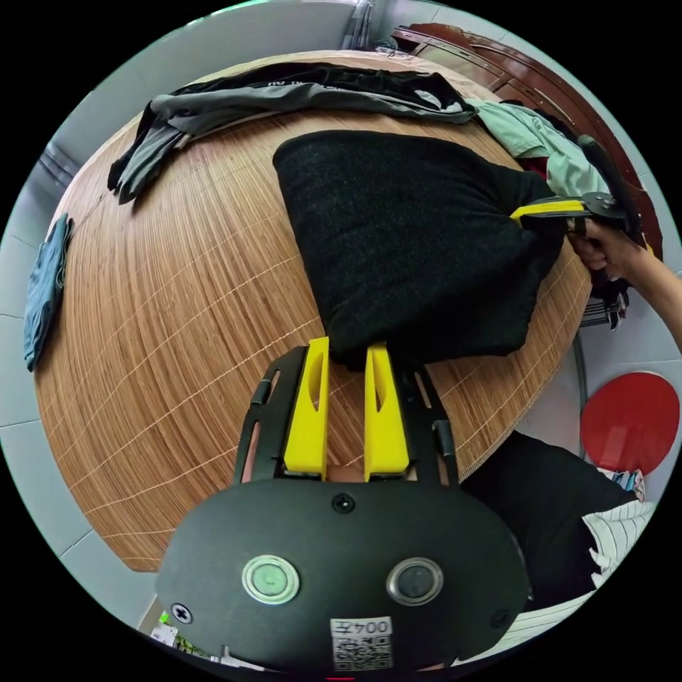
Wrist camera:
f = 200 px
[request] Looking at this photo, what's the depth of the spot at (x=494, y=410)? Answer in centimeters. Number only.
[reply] 22.1
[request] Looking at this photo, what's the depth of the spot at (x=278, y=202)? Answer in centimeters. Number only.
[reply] 21.0
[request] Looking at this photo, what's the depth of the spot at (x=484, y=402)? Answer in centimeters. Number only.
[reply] 22.0
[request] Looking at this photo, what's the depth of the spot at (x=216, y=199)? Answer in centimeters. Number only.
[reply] 20.2
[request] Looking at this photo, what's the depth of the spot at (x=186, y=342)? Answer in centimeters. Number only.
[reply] 19.1
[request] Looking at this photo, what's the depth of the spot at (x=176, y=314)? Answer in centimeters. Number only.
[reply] 19.1
